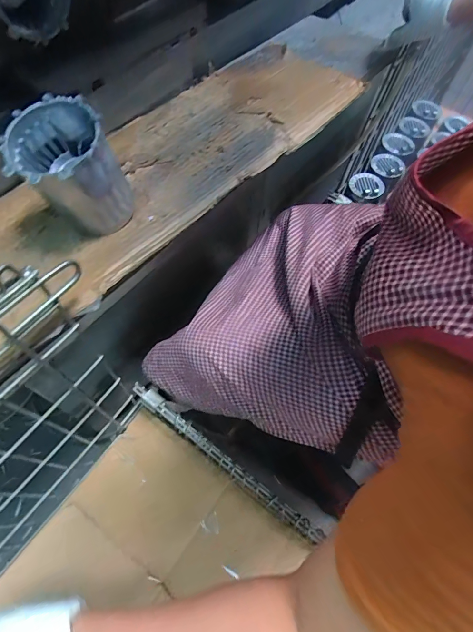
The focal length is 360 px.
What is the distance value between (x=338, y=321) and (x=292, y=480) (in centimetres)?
70.6

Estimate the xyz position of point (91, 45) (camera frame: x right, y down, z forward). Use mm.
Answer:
(-185, -343, 456)

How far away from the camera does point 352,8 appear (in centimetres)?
85.6

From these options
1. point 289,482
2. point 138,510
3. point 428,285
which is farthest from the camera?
point 289,482

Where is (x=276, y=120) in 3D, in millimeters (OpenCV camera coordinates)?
(58, -287, 527)

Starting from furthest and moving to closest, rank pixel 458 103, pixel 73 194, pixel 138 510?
pixel 458 103, pixel 138 510, pixel 73 194

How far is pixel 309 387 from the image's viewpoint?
1.587ft

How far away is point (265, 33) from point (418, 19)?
27.3 centimetres

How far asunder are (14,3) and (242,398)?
22.53 inches

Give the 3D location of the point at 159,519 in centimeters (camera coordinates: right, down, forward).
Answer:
(-14.0, 36.6, 64.8)

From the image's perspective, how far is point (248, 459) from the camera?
1039 mm

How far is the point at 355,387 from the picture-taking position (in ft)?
1.482

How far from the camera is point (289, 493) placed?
95.4cm

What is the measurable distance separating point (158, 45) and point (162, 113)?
8.1 centimetres

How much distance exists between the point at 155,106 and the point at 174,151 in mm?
120

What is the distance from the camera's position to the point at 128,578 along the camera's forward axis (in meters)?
0.590

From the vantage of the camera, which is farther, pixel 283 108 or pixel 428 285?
pixel 283 108

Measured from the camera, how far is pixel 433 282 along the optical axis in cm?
24.1

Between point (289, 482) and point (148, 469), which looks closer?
point (148, 469)

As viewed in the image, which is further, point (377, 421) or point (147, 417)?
point (147, 417)

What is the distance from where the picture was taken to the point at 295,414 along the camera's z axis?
20.08 inches

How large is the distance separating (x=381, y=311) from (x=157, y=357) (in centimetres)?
45.5

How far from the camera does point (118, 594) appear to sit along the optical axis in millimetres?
575
